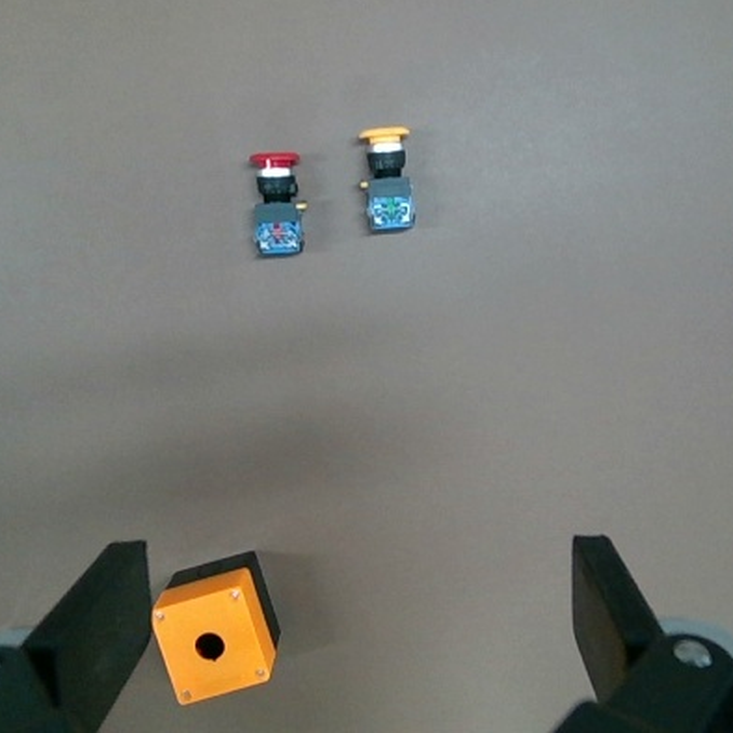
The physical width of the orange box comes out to 83 millimeters.
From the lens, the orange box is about 531 millimeters away.
